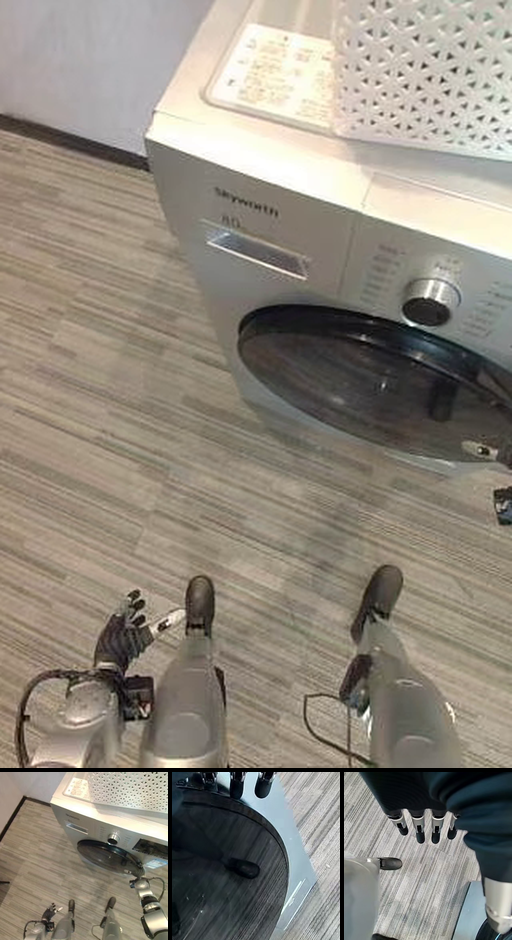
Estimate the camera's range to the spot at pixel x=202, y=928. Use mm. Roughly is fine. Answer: 222 millimeters
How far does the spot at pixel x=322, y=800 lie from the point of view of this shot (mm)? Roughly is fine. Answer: 673 millimeters
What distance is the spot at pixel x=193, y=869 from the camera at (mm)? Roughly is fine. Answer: 176 millimeters
